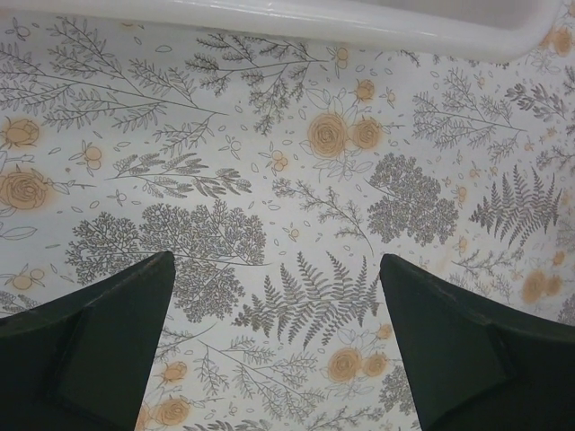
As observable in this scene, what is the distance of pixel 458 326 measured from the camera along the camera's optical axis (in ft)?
0.28

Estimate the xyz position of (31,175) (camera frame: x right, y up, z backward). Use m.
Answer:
(-0.173, 0.030, -0.243)

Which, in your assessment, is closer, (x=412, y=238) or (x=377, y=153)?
(x=377, y=153)

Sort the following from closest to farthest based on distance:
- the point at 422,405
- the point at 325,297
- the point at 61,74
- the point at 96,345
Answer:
1. the point at 96,345
2. the point at 422,405
3. the point at 61,74
4. the point at 325,297

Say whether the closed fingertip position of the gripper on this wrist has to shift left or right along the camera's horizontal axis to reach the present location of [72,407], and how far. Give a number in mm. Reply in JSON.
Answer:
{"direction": "left", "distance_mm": 46}

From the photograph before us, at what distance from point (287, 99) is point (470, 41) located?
0.464 ft

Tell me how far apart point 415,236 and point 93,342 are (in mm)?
345

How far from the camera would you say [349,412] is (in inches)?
15.21

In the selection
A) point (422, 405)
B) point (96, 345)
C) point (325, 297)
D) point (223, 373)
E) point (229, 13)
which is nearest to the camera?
point (96, 345)

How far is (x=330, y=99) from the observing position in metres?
0.31

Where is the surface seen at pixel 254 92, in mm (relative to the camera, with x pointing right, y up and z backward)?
(-21, 103, -287)

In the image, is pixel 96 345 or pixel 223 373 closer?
pixel 96 345

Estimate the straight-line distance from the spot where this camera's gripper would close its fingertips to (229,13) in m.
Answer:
0.11

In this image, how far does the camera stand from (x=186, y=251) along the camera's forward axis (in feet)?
0.95

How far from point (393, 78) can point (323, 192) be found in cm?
12.7

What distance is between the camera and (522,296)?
0.46 m

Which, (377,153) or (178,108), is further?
(377,153)

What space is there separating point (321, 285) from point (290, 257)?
0.05 m

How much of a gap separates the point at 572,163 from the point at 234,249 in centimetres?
44.8

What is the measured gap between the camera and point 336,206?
1.094 feet

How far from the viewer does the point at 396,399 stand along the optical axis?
409 mm

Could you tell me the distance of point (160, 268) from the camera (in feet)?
0.44

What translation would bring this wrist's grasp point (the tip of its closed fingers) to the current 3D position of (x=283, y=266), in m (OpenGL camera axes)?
(0.004, -0.026, -0.175)

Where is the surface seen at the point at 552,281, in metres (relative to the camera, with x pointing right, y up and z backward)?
(0.372, -0.086, -0.475)

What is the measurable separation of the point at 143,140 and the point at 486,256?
15.64 inches

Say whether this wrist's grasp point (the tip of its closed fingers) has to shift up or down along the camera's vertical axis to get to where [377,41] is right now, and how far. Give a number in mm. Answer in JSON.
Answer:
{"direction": "up", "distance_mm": 112}

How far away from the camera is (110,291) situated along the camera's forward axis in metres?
0.10
